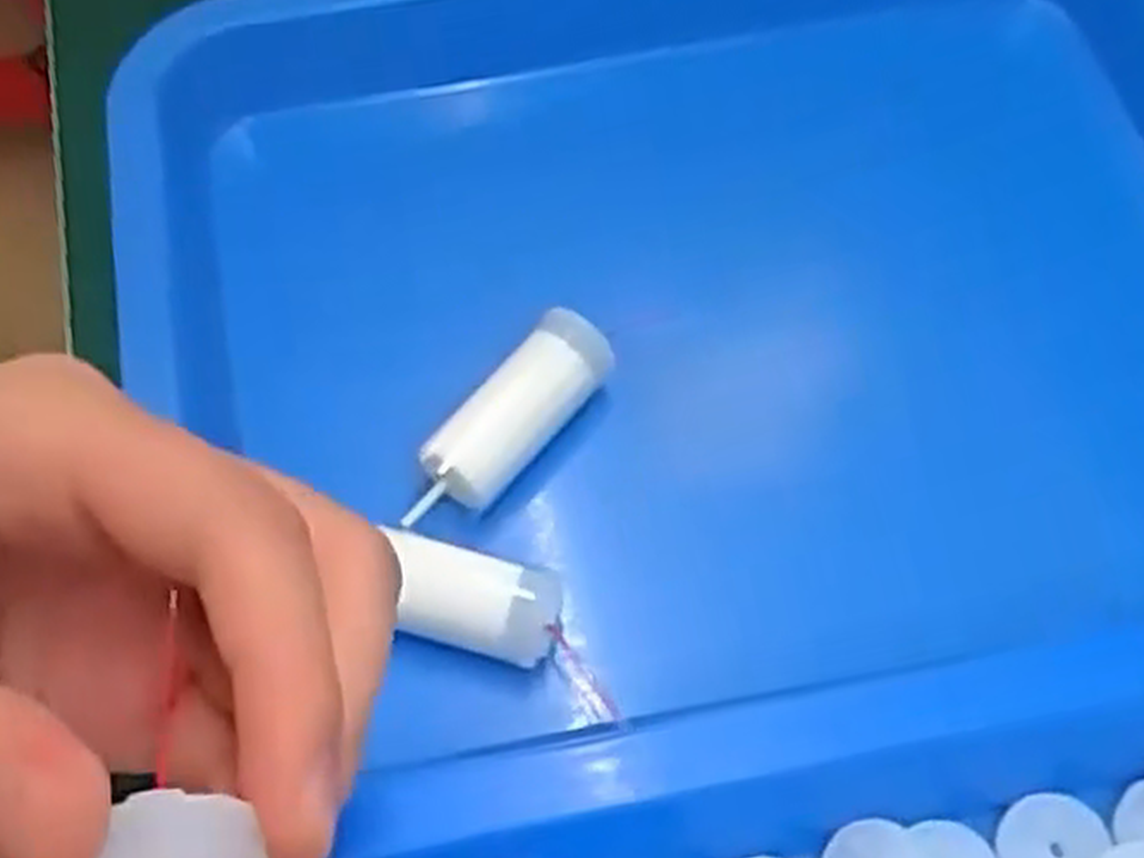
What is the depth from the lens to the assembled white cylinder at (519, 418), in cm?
29.4
